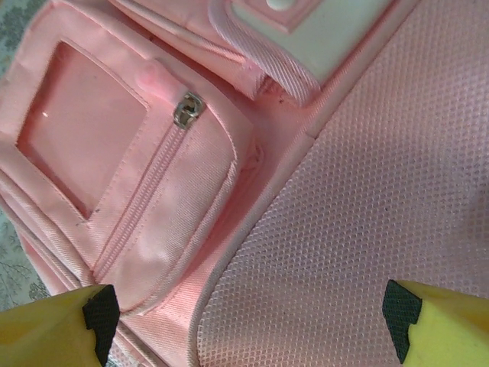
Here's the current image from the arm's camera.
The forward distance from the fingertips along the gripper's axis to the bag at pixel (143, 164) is 5.5 cm.
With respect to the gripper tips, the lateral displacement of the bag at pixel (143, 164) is 4.7 cm left.
